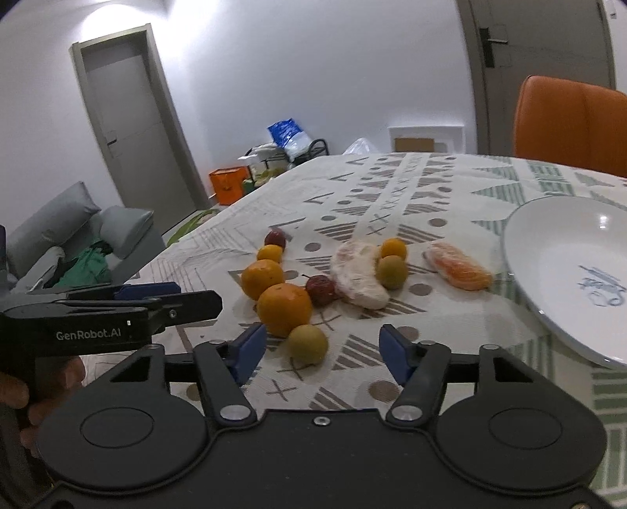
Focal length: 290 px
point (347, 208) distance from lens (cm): 36
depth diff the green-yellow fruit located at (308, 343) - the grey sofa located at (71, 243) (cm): -131
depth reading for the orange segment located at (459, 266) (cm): 21
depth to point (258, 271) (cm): 24
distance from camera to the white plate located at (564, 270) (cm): 18
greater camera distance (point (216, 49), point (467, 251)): point (216, 49)
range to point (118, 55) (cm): 164
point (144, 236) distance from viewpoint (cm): 138
